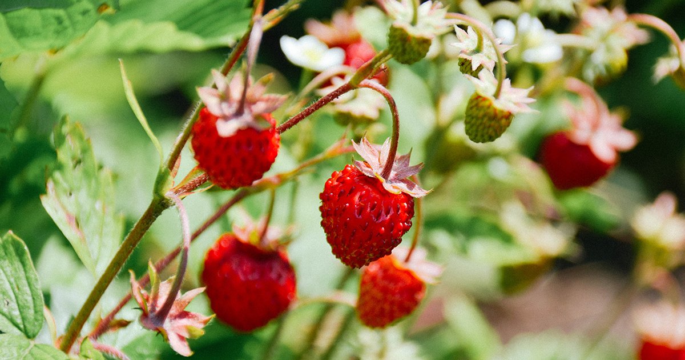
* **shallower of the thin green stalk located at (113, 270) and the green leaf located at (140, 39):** thin green stalk
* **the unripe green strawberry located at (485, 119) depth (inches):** 6.0
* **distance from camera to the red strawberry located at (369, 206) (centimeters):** 15.8
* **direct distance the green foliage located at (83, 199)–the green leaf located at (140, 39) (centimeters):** 3.4
